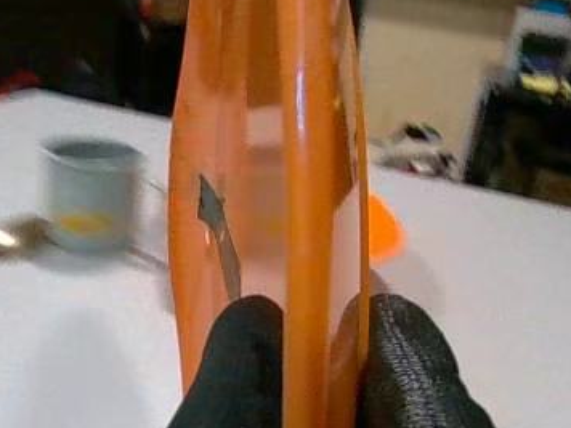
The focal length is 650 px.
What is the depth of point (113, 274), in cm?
49.4
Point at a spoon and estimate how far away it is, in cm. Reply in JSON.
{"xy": [15, 238], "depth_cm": 48.8}
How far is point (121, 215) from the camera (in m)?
0.499
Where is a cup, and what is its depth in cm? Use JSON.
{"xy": [93, 173], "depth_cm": 47.8}
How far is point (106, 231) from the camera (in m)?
0.500
